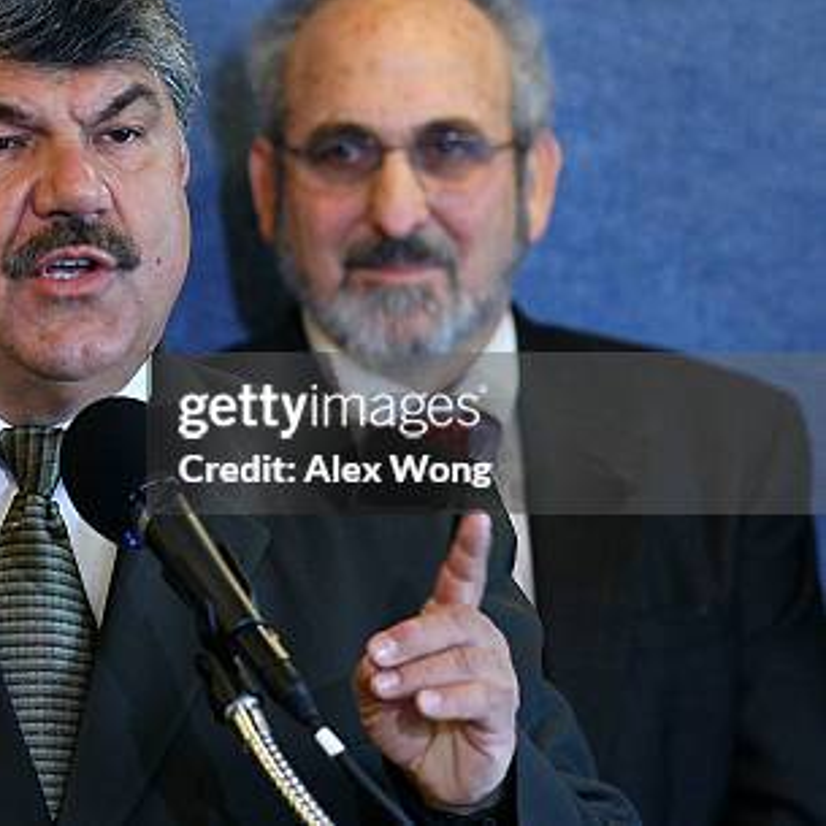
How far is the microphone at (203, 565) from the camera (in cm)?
363.7
